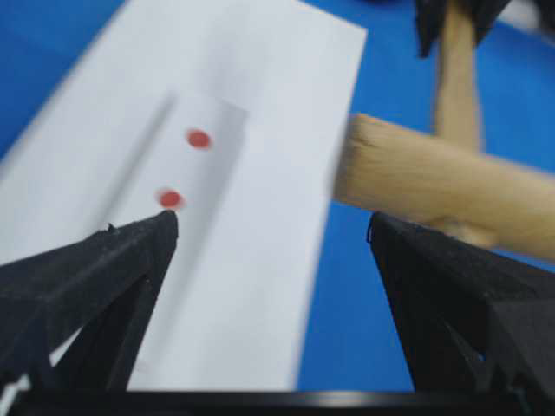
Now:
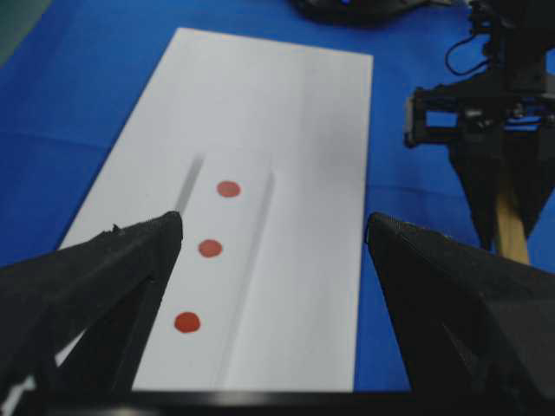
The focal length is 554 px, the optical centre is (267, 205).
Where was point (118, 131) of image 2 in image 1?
[88, 51]
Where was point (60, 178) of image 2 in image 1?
[16, 90]
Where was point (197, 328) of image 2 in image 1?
hidden
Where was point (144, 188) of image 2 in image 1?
[107, 120]
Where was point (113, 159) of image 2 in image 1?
[78, 82]
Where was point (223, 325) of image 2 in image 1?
[170, 281]
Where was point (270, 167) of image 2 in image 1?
[244, 124]
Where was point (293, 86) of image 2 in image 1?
[281, 42]
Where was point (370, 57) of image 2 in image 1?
[364, 30]
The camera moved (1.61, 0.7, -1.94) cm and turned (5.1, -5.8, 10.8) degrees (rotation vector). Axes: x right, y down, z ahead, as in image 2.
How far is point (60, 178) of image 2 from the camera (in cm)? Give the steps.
Match in image 1: (16, 90)
Lens distortion: small
Corrected for the turn = (16, 90) rotated by (-5.1, 5.8, -10.8) degrees = (71, 185)
Disparity in x = 71 - 60 = 11 px
Pixels from centre = 71 - 267 = -196 px
Depth = (focal length · move right - pixels from centre · move ahead) / disparity = (554 · 1.61 - (-196) · (-1.94)) / 11 = (891.94 - 380.24) / 11 = 511.7 / 11 = 46.5 cm
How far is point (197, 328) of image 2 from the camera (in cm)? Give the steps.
Match in image 1: hidden, so can't triangulate
Depth by eye ≈ 36.2 cm
